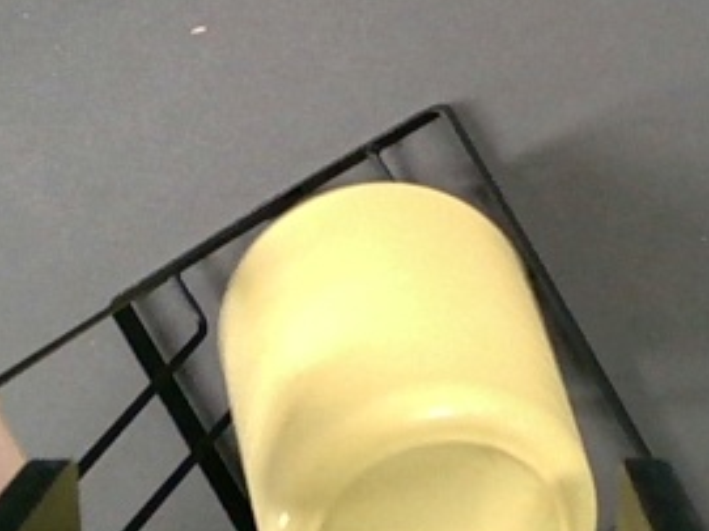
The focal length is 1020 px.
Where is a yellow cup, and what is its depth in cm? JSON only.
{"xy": [414, 456], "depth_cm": 16.9}
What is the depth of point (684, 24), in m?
0.30
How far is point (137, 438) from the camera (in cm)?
34.8
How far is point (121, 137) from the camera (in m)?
0.34
